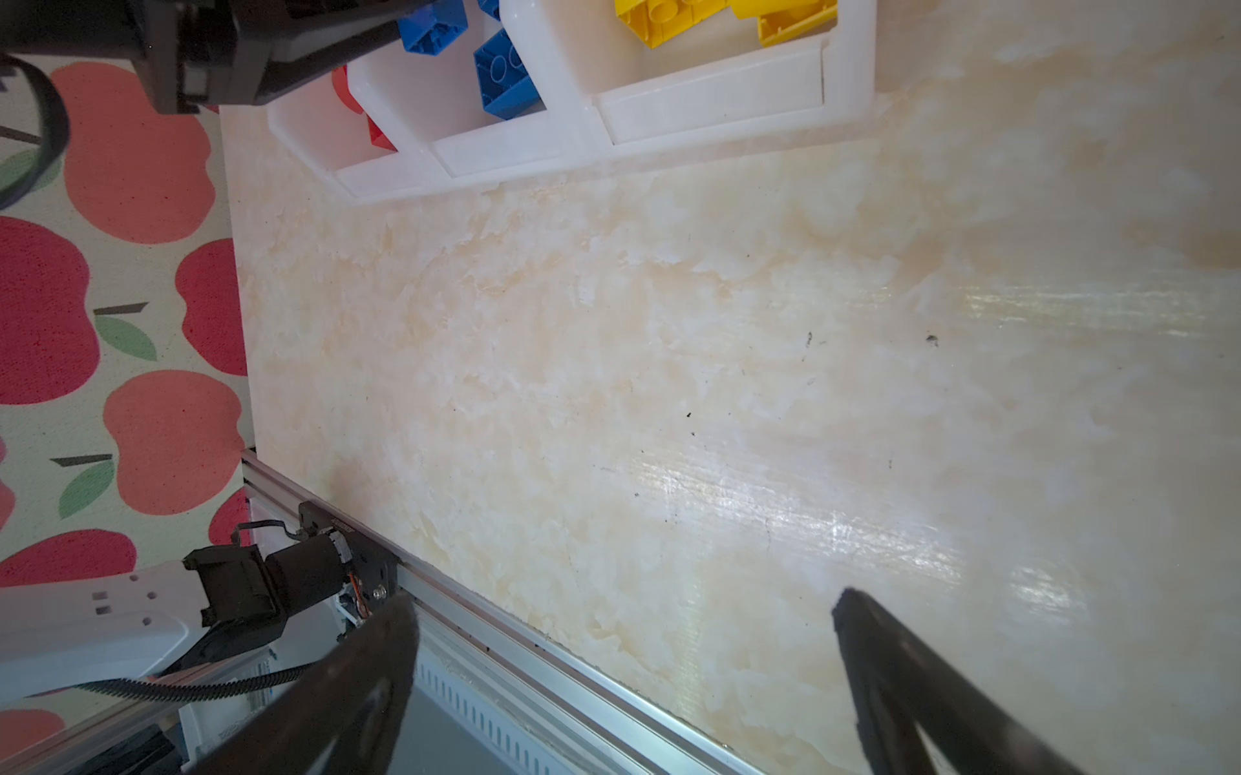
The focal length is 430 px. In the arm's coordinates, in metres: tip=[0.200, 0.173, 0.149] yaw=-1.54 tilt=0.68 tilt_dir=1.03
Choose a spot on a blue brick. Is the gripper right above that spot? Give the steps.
Blue brick: at (433, 36)
Where the gripper would land: (784, 451)
Error right in the picture: about -0.132 m
Error up in the picture: about 0.174 m
Picture right, in the arm's axes = (cos(yaw), sin(yaw)) = (cos(-1.54), sin(-1.54)) = (0.031, -1.000)
Picture up, in the arm's axes = (-sin(yaw), cos(yaw)) = (1.000, 0.031)
Move = error right * picture right + error up * picture up = -0.132 * (0.031, -1.000) + 0.174 * (1.000, 0.031) = (0.170, 0.137) m
Target = tip + move = (0.200, 0.173) + (0.170, 0.137) = (0.370, 0.310) m
Length of the move = sqrt(0.170^2 + 0.137^2) = 0.218 m
Lined up (within 0.02 m)? 0.218 >= 0.02, so no
